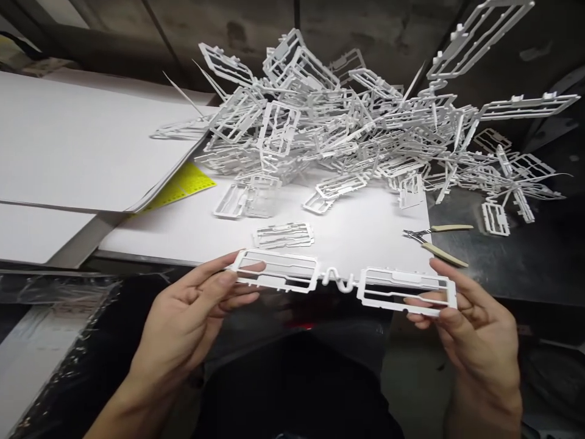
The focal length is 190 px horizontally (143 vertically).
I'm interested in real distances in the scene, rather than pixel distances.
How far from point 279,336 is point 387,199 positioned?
0.45 metres

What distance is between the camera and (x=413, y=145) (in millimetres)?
305

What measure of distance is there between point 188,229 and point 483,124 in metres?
0.72

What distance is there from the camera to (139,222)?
13.54 inches

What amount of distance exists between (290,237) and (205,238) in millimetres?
125

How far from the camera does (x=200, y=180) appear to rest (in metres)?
0.38

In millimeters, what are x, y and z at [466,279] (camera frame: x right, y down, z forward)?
(169, 79, 160)

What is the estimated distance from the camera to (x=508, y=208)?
1.072 feet

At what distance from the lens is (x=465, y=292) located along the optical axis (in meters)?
0.16

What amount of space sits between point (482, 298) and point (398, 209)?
0.22 meters

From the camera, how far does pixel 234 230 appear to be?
32.2 cm

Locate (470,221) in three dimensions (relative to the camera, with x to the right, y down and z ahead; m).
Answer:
(0.350, 0.006, 0.323)

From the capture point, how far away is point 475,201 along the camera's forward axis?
34.3 cm

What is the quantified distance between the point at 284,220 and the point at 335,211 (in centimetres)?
8.9

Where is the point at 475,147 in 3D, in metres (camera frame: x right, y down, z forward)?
(0.482, -0.255, 0.429)

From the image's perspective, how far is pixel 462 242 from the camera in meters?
0.30

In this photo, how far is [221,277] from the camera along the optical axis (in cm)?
20.0

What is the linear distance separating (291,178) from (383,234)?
0.700ft
